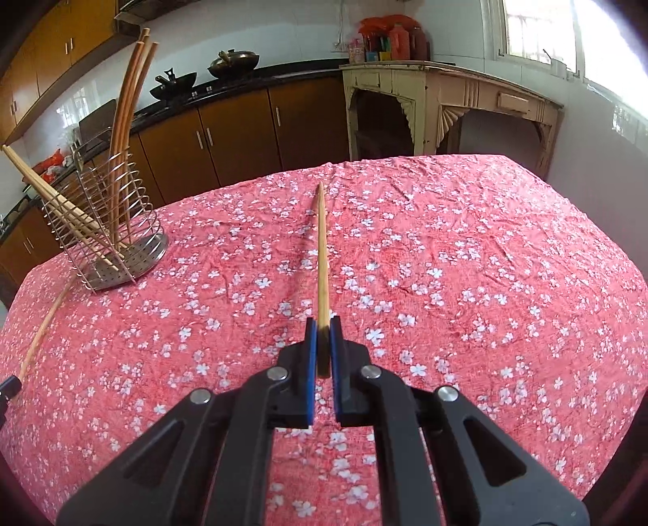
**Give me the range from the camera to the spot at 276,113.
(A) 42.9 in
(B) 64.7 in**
A

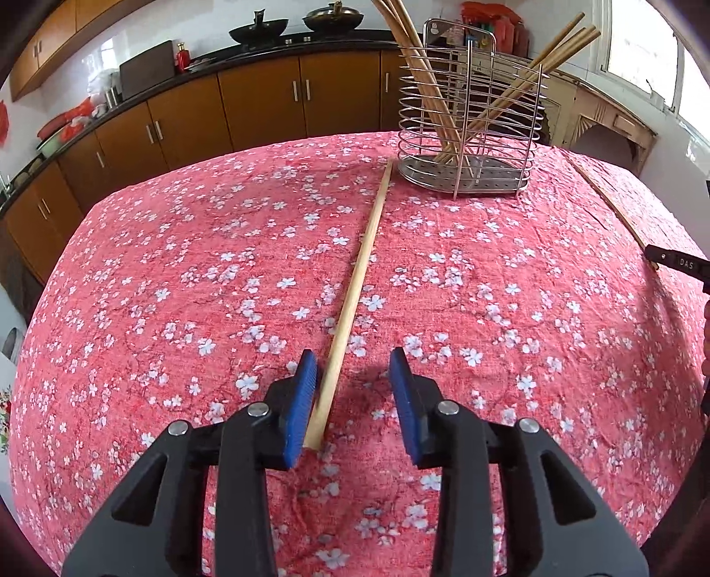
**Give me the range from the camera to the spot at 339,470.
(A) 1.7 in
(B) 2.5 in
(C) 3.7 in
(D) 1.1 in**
C

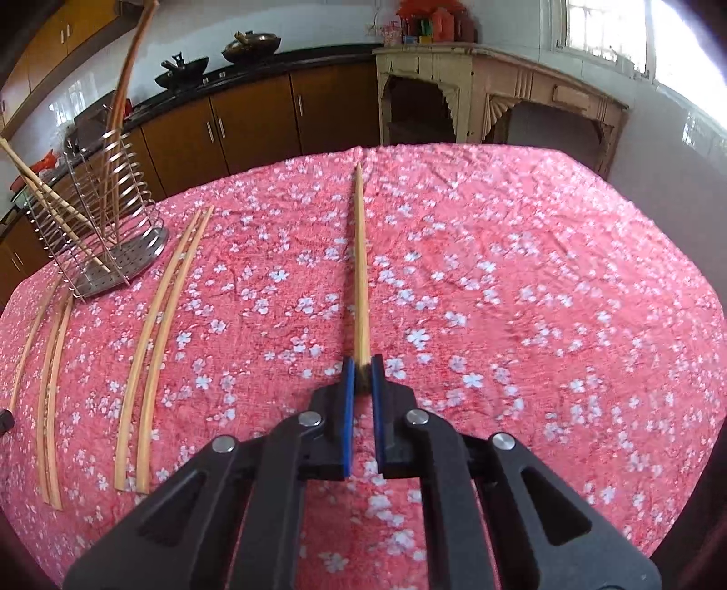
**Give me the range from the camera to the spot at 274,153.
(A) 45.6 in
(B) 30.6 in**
A

